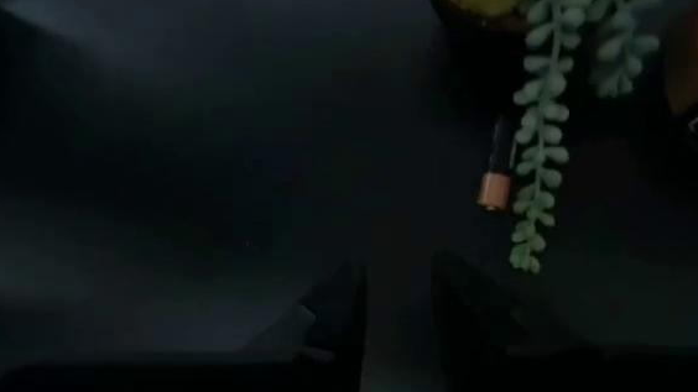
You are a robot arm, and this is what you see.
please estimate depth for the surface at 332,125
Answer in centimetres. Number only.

24.5

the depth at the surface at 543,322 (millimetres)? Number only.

71

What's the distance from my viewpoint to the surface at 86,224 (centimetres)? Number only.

27.9

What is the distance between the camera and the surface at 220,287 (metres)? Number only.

0.239

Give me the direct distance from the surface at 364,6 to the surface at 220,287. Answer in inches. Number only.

7.8

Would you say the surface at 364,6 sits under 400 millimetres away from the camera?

yep

